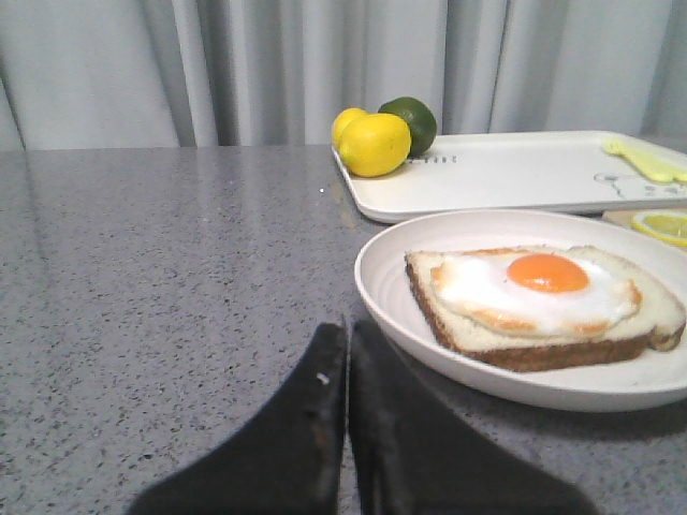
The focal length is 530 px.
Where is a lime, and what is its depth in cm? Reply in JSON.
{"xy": [409, 107], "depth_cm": 59.6}
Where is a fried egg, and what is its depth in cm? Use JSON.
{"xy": [519, 292], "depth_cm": 27.1}
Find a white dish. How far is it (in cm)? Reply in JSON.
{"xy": [655, 372], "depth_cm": 24.8}
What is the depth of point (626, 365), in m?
0.25
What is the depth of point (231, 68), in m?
0.67
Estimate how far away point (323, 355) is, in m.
0.10
